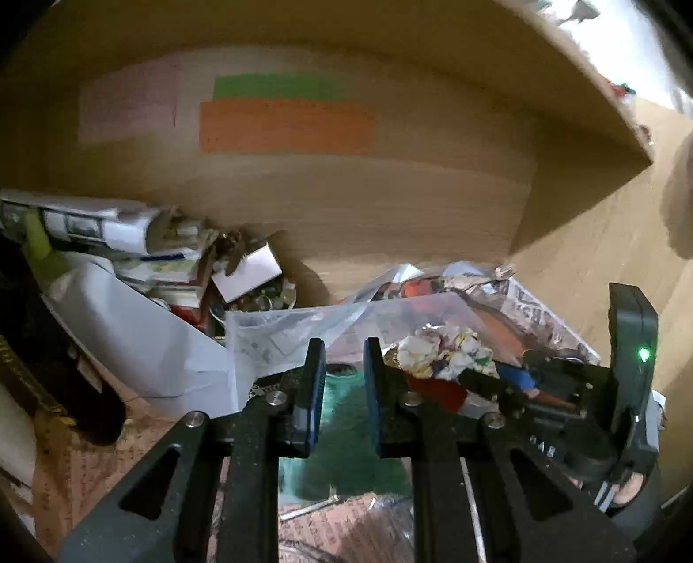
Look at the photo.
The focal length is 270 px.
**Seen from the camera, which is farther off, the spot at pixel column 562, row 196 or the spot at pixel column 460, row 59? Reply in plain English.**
The spot at pixel column 562, row 196, it's more distant.

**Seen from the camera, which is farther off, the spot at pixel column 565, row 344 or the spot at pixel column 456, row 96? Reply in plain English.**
The spot at pixel column 565, row 344, it's more distant.

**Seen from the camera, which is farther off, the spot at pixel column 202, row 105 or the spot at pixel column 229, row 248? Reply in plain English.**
The spot at pixel column 229, row 248, it's more distant.

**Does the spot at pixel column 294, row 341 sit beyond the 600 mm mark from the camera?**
no

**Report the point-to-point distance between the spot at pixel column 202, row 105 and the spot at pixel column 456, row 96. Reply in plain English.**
About 311 mm apart.

